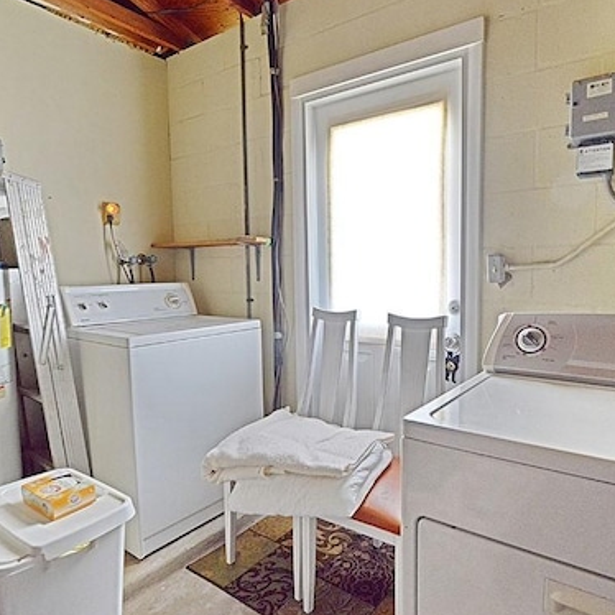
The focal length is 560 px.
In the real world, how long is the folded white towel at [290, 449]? 2.1 feet
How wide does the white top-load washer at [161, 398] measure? 2.4 feet
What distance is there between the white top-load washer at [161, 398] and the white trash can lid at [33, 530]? 2.7 feet
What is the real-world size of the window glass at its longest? 3.1 feet
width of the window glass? 1.6 feet
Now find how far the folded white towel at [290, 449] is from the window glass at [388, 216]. 3.4 feet
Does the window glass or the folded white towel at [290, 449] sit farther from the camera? the window glass
